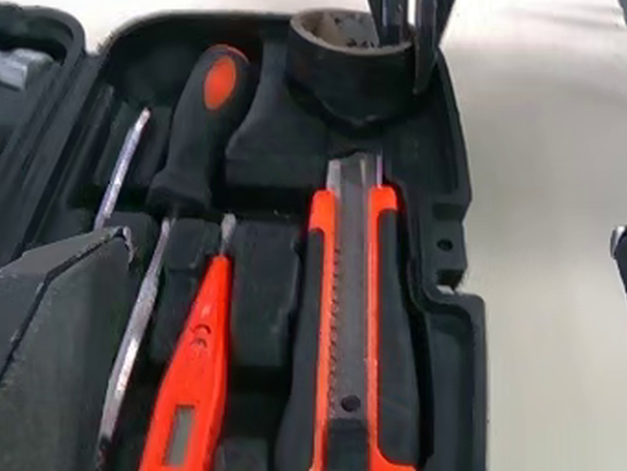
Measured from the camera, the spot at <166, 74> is 30.0 centimeters away.
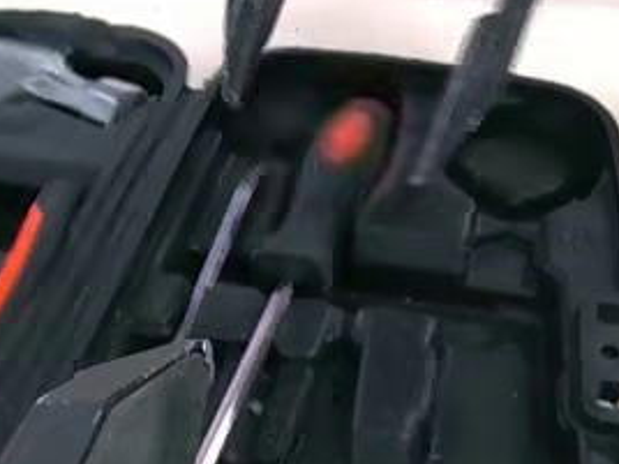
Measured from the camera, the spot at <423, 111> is 31.3 centimeters away.
